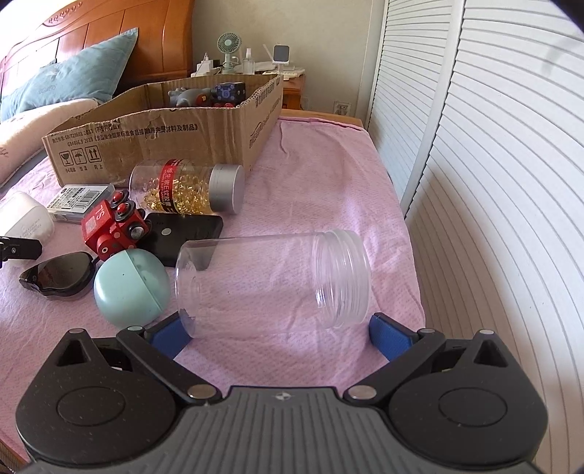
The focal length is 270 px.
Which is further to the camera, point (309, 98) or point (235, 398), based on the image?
point (309, 98)

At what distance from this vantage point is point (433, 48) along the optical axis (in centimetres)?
46.7

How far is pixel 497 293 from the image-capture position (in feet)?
0.919

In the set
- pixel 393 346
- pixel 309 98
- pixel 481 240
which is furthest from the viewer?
pixel 309 98

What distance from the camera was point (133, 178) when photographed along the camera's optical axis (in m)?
0.196

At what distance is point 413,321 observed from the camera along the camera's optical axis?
0.153 m

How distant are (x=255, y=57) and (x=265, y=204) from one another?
1200mm

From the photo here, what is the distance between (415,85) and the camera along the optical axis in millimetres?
623

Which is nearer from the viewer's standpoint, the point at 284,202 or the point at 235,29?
the point at 284,202

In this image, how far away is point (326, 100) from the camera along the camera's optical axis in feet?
3.937

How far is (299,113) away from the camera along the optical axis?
42.7 centimetres

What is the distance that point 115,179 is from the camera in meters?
0.243

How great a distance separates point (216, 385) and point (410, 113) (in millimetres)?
846

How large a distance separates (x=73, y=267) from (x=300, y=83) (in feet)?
3.265

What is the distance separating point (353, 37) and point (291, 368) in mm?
1372

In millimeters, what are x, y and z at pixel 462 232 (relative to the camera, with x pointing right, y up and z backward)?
(304, 31, -385)

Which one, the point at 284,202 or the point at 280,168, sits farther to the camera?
the point at 280,168

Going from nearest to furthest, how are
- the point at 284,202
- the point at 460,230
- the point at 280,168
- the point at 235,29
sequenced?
the point at 284,202, the point at 280,168, the point at 460,230, the point at 235,29

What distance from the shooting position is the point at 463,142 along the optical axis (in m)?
0.372

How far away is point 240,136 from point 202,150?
0.119 ft

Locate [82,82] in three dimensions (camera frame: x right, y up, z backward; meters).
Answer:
(-0.819, 0.689, -0.724)

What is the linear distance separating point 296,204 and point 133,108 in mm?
359

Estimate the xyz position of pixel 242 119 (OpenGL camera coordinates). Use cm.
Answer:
(-3.2, 10.6, -20.0)
